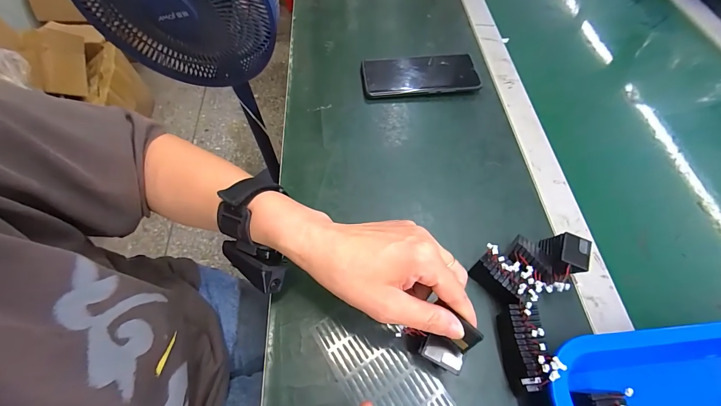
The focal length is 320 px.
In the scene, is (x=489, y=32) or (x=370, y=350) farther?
(x=489, y=32)

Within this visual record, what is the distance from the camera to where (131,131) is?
28.0cm

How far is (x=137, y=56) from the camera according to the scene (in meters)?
0.58

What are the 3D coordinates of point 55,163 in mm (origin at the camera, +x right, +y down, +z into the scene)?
(-210, -27, 219)

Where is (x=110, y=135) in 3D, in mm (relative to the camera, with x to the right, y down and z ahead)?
(-206, -55, 263)

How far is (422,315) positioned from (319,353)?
113 millimetres

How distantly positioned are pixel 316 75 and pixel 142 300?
35.1cm

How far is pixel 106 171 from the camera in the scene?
25.2 centimetres

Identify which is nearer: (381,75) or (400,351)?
(400,351)

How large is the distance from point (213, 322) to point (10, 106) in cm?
30.5

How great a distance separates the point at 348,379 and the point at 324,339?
0.04 meters

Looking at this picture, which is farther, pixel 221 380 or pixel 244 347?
pixel 244 347

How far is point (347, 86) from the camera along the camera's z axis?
1.466ft

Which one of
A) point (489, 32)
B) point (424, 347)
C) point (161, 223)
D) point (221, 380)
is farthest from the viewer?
point (161, 223)

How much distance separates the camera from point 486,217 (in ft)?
1.19

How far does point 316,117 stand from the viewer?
16.68 inches

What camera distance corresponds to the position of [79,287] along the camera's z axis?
220 mm

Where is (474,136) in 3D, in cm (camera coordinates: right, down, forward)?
(14.6, -8.6, 40.8)

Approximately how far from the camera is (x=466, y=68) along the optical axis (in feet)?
1.50

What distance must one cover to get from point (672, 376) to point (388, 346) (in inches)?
9.81

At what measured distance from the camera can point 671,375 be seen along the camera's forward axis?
0.28 meters

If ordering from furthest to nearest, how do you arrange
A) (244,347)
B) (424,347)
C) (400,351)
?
(244,347)
(400,351)
(424,347)

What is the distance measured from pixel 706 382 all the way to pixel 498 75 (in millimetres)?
406
